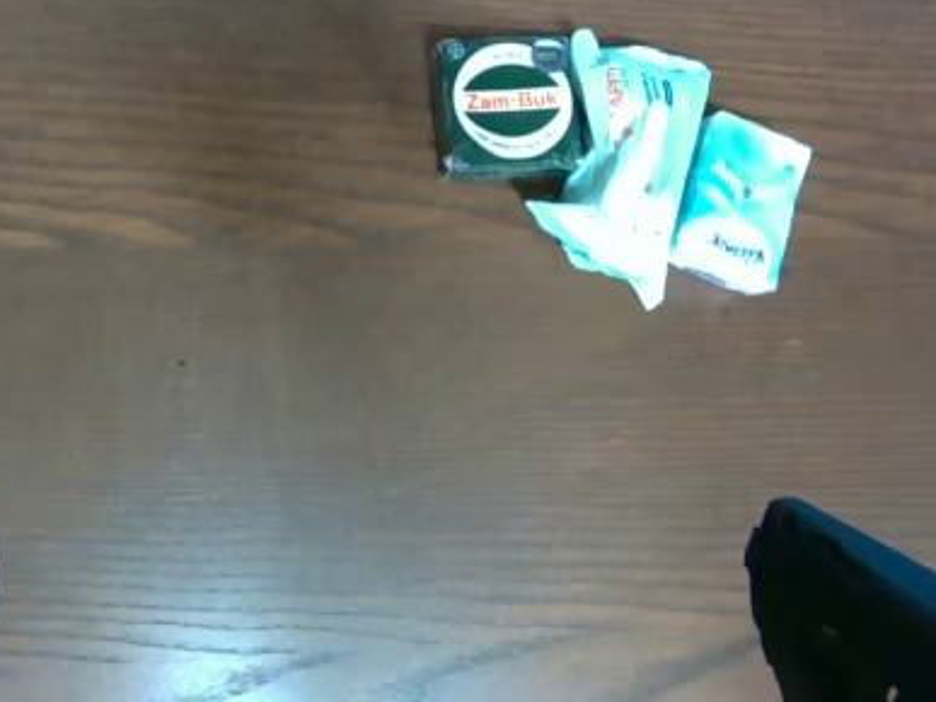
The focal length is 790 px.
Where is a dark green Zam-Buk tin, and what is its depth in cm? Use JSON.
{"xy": [511, 124], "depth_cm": 36.0}
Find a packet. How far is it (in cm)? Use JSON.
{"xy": [753, 160], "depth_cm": 36.5}
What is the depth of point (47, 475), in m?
0.341
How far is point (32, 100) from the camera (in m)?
0.366
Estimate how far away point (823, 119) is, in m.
0.405
